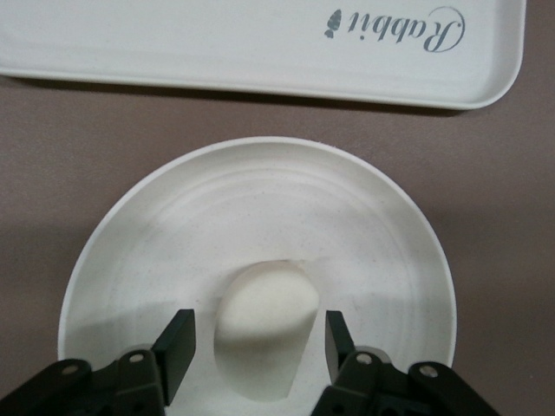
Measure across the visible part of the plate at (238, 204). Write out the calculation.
Actual span ≈ 18.7 cm
Opposite edges: (70, 278), (449, 274)
Apparent span = sqrt((449 - 70)^2 + (278 - 274)^2) = 379 px
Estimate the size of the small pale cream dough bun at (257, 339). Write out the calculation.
Actual span ≈ 6.7 cm
Opposite edges: (239, 393), (285, 261)
Apparent span = sqrt((285 - 239)^2 + (393 - 261)^2) = 140 px
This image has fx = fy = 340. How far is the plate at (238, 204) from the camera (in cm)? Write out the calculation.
Depth = focal length * actual span / apparent span = 340 * 18.7 / 379 = 16.8 cm
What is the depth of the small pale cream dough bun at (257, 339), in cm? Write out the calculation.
Depth = focal length * actual span / apparent span = 340 * 6.7 / 140 = 16.3 cm
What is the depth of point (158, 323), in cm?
17.1
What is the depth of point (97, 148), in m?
0.17
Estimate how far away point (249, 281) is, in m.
0.16
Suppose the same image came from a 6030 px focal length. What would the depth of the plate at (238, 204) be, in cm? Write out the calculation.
Depth = focal length * actual span / apparent span = 6030 * 18.7 / 379 = 297.5 cm
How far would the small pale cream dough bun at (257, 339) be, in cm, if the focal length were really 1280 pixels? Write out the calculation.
Depth = focal length * actual span / apparent span = 1280 * 6.7 / 140 = 61.3 cm
